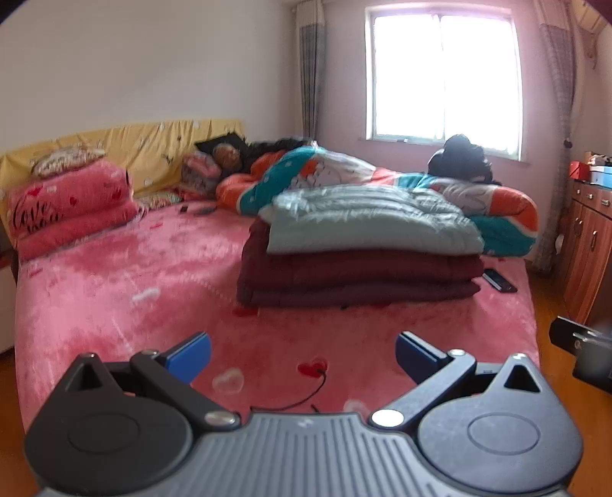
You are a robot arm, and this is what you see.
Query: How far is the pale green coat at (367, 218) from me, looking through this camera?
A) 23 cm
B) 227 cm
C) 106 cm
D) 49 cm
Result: D)
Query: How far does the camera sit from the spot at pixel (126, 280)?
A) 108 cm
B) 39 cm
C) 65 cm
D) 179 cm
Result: C)
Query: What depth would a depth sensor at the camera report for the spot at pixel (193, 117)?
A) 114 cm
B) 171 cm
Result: B)
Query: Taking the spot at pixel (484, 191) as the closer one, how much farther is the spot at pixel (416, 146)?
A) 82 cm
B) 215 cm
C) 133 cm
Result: C)
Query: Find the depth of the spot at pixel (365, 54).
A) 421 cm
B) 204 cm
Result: B)
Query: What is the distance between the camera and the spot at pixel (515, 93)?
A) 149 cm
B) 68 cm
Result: A)
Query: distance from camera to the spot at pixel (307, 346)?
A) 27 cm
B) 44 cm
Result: B)
